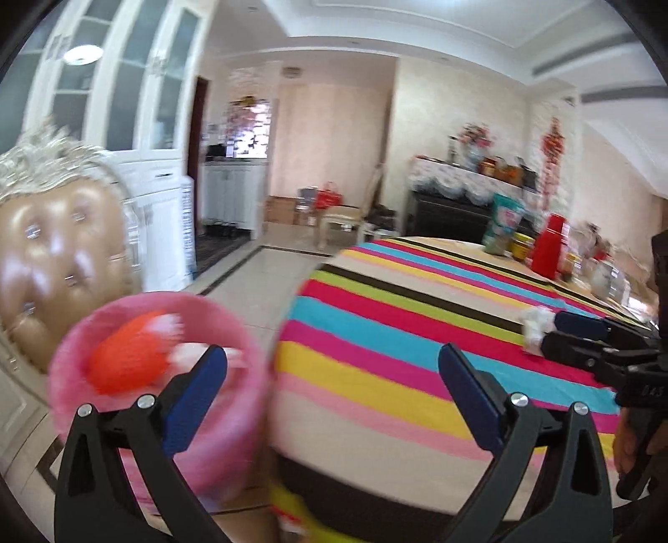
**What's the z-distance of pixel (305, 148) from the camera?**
about 387.0 cm

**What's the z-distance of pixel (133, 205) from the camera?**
about 50.5 cm

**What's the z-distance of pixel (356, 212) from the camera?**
about 306.6 cm

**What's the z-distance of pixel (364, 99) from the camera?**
about 339.5 cm

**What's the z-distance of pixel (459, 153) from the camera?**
about 238.1 cm

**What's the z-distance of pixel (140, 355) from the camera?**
about 20.2 cm

